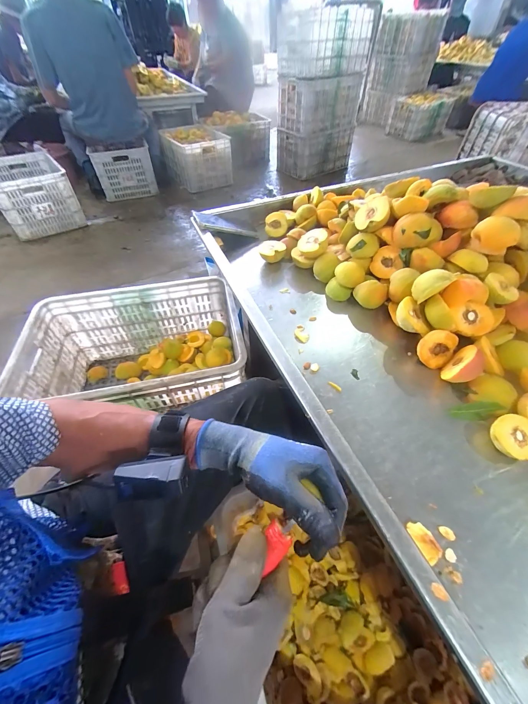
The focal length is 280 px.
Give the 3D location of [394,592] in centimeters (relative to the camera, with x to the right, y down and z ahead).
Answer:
(21.5, 39.6, 45.5)

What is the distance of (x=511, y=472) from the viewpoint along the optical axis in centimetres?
34.2

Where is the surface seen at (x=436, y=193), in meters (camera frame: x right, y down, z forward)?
(0.308, -0.283, 0.493)

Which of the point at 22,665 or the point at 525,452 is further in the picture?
the point at 525,452

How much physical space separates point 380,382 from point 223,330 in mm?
626

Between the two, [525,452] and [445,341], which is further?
[445,341]

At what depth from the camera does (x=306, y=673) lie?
37.9 centimetres

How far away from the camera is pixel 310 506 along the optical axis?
9.05 inches

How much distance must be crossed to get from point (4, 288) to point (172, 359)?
1.052 metres

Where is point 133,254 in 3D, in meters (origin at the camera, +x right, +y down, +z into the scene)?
(-0.693, -0.516, 1.463)

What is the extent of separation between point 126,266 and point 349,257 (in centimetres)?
129.9

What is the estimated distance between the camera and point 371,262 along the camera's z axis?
1.814ft

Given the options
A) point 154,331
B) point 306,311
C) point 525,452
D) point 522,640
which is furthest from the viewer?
point 154,331

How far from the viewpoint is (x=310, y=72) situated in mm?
1639

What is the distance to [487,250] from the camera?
450mm

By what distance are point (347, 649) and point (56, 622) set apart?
0.427 meters

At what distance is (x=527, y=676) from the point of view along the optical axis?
23.5 centimetres

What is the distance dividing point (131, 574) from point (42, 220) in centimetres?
173.6

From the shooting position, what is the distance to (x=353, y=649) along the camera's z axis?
40.9cm

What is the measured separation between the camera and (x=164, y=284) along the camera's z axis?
80.5cm

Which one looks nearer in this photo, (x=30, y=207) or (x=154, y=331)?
(x=154, y=331)

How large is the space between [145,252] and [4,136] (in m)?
1.247

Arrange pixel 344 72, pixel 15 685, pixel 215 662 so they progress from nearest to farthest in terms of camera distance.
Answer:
1. pixel 15 685
2. pixel 215 662
3. pixel 344 72
